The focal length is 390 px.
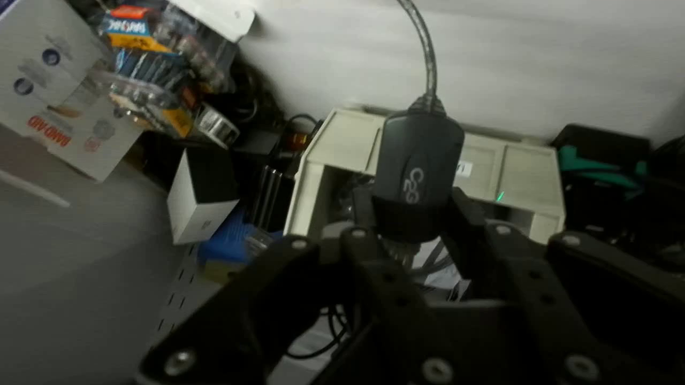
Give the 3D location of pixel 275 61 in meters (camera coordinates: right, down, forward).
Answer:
(-0.063, -0.123, 0.364)

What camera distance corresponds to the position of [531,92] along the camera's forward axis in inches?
11.96

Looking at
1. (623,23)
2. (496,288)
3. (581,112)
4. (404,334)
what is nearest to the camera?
(404,334)

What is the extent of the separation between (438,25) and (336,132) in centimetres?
13.3

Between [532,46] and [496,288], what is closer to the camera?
[496,288]

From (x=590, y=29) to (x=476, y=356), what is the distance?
0.798 ft

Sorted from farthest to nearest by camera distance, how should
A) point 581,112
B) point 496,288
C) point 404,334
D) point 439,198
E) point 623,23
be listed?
point 581,112
point 623,23
point 439,198
point 496,288
point 404,334

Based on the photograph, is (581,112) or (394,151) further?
(581,112)

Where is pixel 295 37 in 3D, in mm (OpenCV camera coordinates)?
(-40, -129, 324)

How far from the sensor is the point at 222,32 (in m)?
0.310

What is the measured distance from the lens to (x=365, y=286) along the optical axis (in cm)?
9.3

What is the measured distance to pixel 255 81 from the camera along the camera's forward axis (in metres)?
0.401

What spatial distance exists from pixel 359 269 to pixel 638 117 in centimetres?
29.9

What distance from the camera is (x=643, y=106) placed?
0.282 m

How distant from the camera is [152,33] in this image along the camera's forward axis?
1.015ft

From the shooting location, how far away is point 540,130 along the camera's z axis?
34.0cm

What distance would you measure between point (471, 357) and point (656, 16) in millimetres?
246

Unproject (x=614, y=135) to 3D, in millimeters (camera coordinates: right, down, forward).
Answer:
(214, -46, 310)

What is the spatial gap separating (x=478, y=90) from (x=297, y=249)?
258 millimetres

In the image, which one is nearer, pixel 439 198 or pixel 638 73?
pixel 439 198

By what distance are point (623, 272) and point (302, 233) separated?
0.274 m

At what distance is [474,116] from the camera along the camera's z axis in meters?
0.349

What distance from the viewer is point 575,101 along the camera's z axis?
29.8cm
